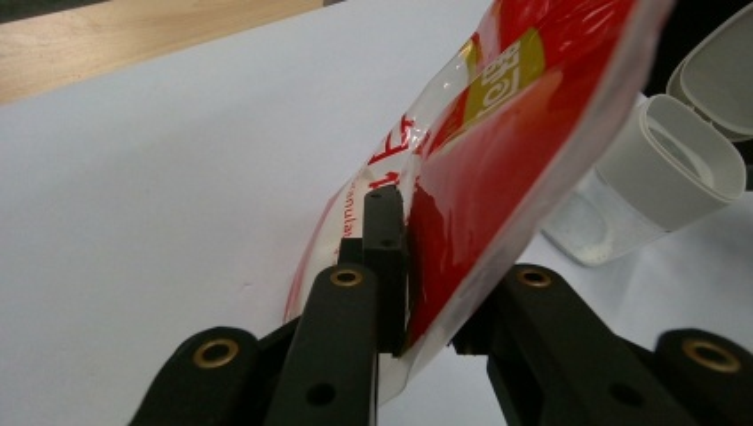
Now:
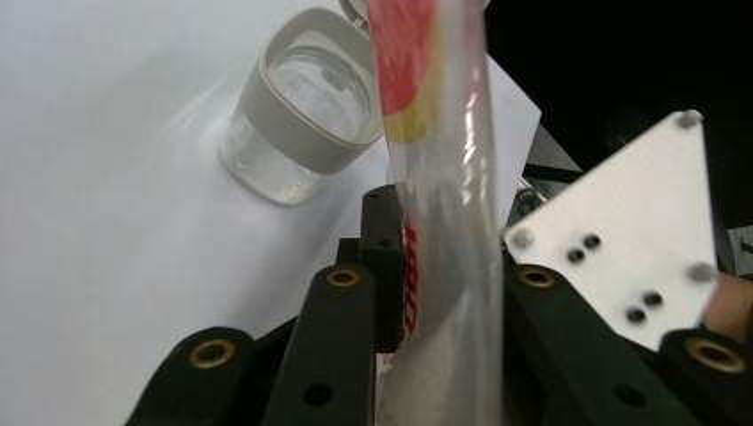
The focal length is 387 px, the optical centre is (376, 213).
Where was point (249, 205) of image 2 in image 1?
[554, 260]
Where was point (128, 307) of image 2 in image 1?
hidden
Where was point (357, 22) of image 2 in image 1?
[690, 107]
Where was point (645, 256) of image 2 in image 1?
out of view
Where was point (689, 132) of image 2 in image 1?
out of view
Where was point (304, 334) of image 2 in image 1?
on the gripper
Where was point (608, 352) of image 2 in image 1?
on the gripper
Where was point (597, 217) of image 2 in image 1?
out of view
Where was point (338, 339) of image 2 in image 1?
on the gripper
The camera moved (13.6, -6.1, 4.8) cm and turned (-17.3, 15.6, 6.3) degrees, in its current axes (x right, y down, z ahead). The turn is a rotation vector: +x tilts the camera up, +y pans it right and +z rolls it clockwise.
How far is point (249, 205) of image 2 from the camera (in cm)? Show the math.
In image 1: (554, 260)
Lens distortion: small
Without the rotation = (554, 260) rotated by (17.3, -15.6, -6.3) degrees = (437, 130)
Parallax in x = 437 - 249 = 188 px
Pixels from centre = 437 - 376 = 61 px
Depth = (focal length × move right - pixels from centre × move ahead) / parallax = (387 × 13.6 - 61 × 4.8) / 188 = (5263.2 - 292.8) / 188 = 4970.4 / 188 = 26.4 cm
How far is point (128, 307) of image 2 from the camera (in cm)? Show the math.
In image 1: hidden, so can't triangulate
Depth ≈ 21.1 cm
